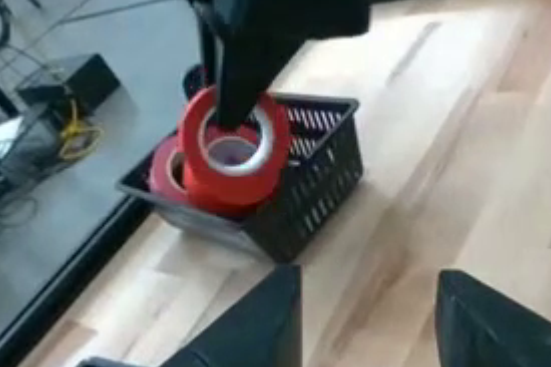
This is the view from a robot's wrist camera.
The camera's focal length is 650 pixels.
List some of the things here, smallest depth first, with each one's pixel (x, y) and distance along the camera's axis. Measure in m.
black plastic basket: [325, 159], 0.398 m
black box: [89, 81], 3.482 m

